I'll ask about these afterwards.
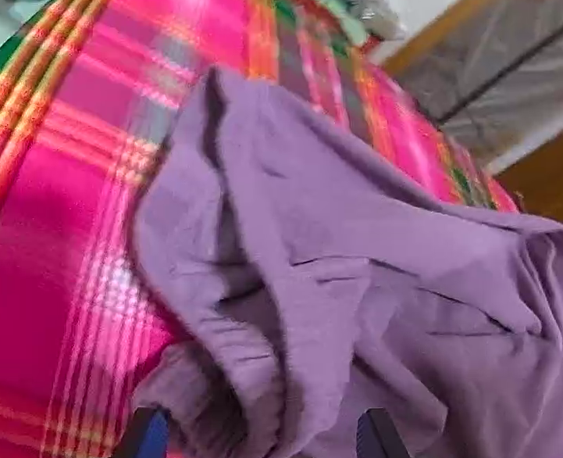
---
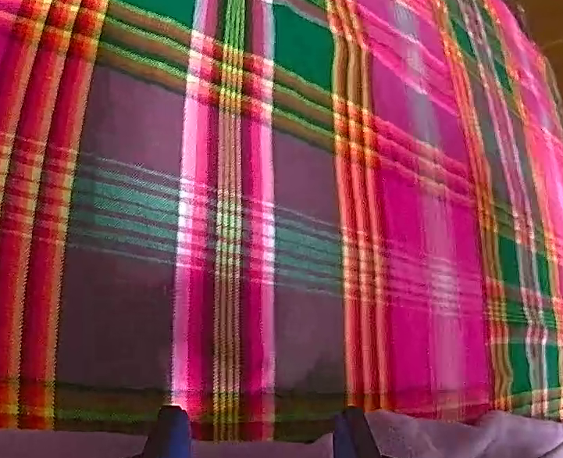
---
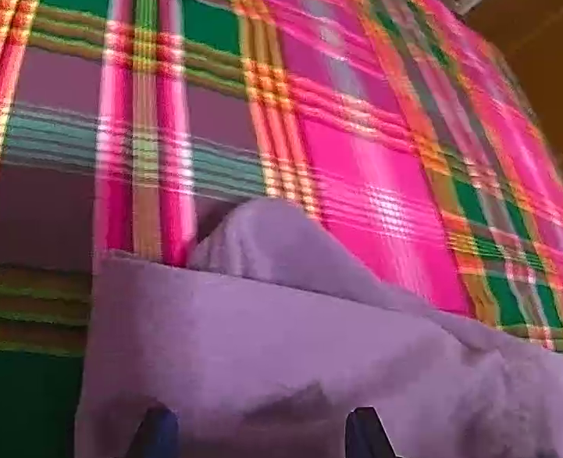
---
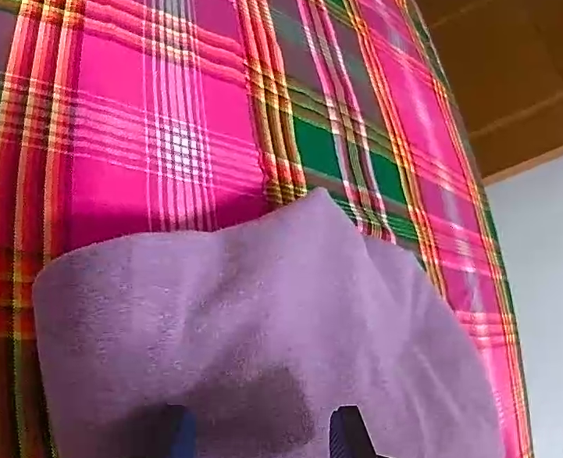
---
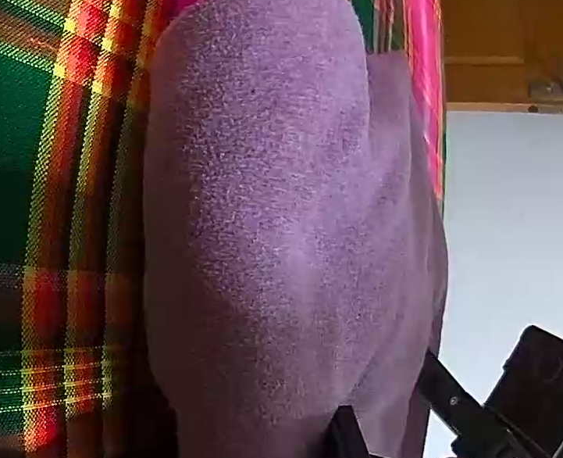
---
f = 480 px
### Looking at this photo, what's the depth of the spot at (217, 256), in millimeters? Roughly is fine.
Estimated at 92 mm.

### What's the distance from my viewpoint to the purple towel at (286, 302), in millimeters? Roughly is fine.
Around 97 mm.

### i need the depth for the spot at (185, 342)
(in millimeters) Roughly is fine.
Maybe 94 mm.

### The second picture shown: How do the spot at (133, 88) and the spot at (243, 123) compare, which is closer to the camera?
the spot at (133, 88)

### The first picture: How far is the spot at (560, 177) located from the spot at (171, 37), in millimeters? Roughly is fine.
Around 1798 mm.

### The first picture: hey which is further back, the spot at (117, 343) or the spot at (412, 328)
I think the spot at (412, 328).

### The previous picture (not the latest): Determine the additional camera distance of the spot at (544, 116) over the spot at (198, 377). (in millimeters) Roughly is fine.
About 983 mm further away.

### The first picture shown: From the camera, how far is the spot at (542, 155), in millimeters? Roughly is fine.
It's roughly 1826 mm from the lens.

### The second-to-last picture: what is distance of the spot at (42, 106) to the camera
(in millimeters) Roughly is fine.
Around 161 mm.

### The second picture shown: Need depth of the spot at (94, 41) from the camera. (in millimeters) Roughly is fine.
About 151 mm from the camera.

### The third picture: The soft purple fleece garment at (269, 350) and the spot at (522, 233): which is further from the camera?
Looks like the spot at (522, 233).

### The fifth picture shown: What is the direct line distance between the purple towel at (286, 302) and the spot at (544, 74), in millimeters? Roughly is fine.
Around 1289 mm, point to point.

